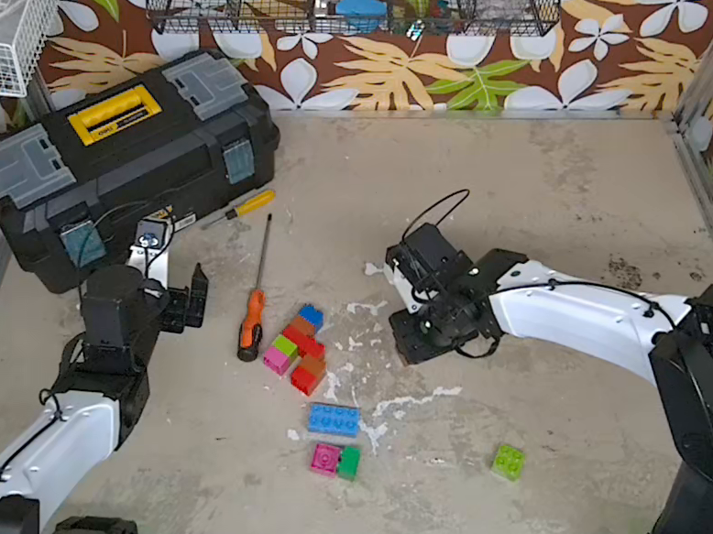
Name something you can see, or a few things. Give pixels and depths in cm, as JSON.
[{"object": "red long lego brick", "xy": [306, 343], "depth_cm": 92.3}, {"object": "lime green lego brick", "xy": [510, 463], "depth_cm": 83.7}, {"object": "dark green lego brick", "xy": [348, 462], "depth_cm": 82.8}, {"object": "orange black handled screwdriver", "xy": [250, 335], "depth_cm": 92.8}, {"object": "black deli toolbox", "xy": [91, 181], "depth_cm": 90.3}, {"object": "small yellow handled screwdriver", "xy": [246, 207], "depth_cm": 108.9}]
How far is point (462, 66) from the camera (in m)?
1.19
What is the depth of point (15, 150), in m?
0.94
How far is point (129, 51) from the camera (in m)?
1.17
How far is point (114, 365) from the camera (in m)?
0.69
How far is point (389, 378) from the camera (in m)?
0.92
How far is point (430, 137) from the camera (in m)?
1.21
